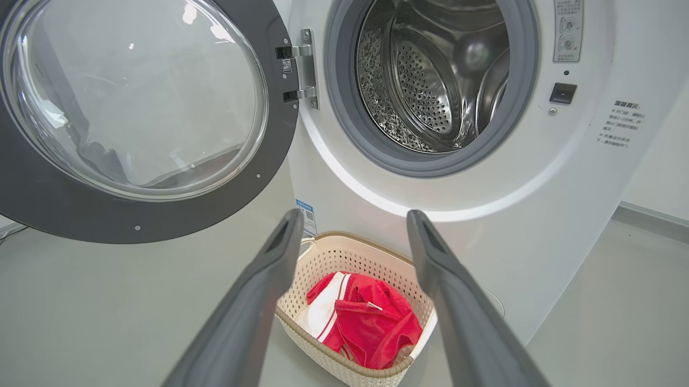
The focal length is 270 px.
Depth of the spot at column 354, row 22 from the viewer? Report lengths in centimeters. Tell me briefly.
About 42.5 cm.

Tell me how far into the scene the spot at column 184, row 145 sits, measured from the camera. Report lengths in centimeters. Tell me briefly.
Depth: 37.4 cm.

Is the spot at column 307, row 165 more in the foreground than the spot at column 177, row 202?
No

